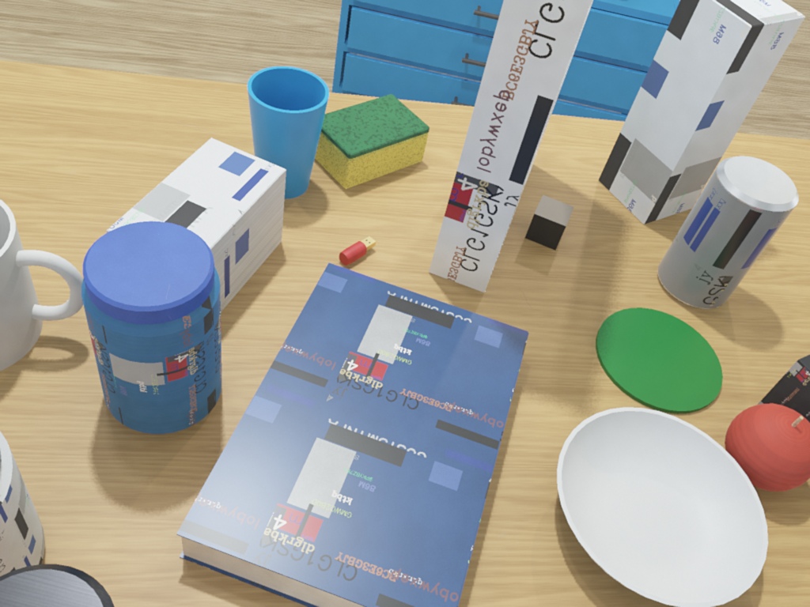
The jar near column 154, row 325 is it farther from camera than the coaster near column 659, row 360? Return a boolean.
false
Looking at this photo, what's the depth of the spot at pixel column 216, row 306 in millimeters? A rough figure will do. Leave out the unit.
445
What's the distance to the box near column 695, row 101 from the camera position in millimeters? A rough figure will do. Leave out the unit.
640
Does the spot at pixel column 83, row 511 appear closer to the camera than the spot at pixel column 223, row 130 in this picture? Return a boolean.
true
